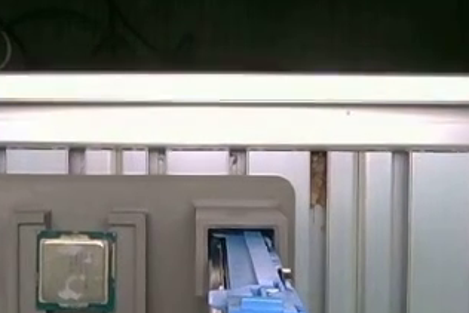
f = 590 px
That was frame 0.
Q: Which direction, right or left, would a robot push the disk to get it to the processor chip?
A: Left.
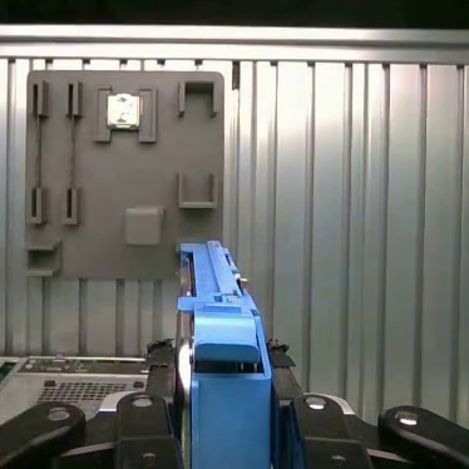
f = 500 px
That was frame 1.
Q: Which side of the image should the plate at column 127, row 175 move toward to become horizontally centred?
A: Right.
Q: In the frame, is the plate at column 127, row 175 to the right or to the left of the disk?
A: Left.
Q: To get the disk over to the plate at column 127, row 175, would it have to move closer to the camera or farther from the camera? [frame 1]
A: Farther.
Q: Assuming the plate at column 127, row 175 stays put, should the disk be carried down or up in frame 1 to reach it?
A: Up.
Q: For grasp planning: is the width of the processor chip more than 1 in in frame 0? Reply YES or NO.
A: YES.
